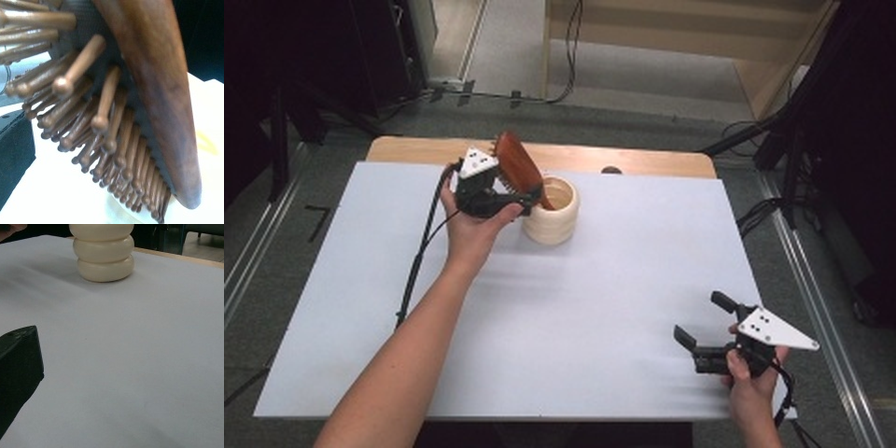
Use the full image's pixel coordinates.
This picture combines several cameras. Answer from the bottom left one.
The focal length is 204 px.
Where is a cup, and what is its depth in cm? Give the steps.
Position in the image: (103, 256)
Endpoints: (75, 253), (131, 253)
Size in pixels = 131 - 75 = 56 px
True size ≈ 9.1 cm
Depth = focal length × true size / size in pixels = 204 × 9.1 / 56 = 33.1 cm
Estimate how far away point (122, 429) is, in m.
0.142
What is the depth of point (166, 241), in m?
1.685
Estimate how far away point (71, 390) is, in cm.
16.9
